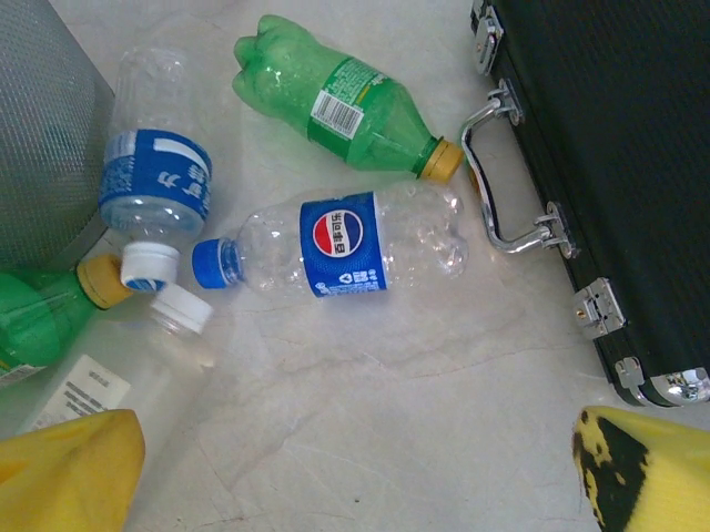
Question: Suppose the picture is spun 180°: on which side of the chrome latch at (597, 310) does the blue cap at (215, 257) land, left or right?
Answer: Right

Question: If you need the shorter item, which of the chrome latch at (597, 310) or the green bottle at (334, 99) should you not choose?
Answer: The green bottle

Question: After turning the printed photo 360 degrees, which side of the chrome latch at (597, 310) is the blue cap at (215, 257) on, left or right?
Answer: Left

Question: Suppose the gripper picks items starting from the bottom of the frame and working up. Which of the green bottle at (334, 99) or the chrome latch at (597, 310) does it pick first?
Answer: The chrome latch

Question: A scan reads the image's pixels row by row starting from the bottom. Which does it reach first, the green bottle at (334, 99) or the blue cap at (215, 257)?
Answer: The blue cap

